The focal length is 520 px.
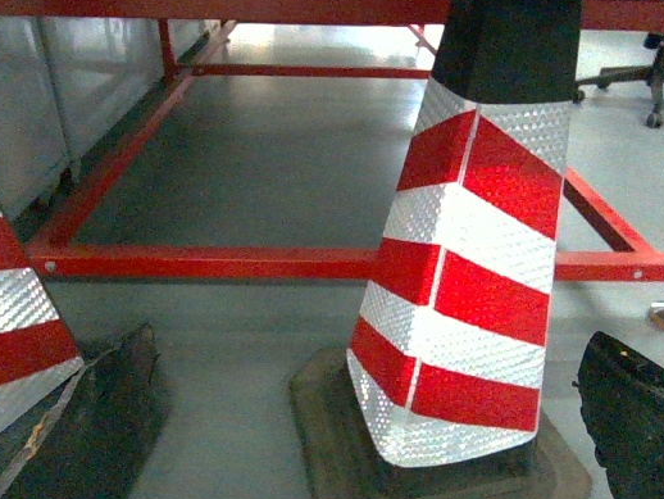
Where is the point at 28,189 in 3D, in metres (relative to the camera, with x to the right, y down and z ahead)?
(-0.629, -0.125, 1.057)

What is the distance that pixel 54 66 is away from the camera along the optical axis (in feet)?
3.720

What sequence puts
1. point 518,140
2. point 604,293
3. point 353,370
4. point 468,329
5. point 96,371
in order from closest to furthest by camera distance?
point 96,371 → point 518,140 → point 468,329 → point 353,370 → point 604,293

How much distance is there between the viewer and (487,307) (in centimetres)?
52.8

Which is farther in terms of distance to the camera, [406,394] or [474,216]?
[406,394]

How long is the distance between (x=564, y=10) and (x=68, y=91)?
114.8 cm

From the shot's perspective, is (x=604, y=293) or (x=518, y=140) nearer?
(x=518, y=140)

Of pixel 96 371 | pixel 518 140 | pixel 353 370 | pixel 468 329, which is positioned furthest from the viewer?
pixel 353 370

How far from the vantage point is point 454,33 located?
460 millimetres

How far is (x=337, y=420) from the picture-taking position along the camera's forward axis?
0.742 meters

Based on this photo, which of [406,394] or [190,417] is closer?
[406,394]

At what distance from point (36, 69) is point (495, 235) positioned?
1035mm

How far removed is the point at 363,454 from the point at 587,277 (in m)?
0.510

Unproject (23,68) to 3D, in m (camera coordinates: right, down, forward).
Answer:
(-0.626, -0.368, 1.028)

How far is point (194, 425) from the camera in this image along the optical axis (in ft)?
2.454

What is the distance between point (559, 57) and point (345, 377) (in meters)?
0.536

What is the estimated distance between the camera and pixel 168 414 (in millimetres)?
761

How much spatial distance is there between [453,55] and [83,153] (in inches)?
43.97

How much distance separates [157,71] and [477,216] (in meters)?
1.731

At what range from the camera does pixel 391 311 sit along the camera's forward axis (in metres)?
0.586

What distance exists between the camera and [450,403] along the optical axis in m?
0.574

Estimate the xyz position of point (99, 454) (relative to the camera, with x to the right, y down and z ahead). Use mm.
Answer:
(-36, 32, 81)

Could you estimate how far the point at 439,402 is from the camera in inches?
22.42
